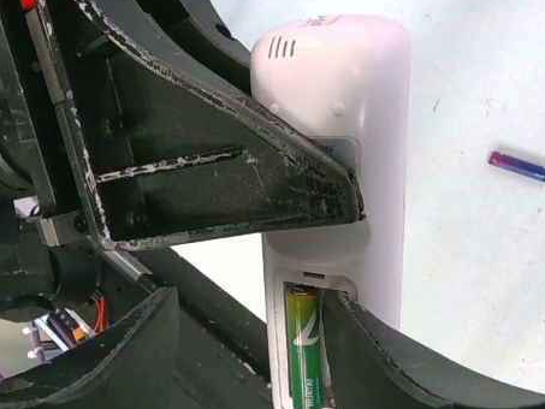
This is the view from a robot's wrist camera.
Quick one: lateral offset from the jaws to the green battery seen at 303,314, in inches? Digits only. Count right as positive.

0.7

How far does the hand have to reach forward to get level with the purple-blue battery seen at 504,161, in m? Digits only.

0.192

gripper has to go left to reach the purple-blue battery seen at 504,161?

No.

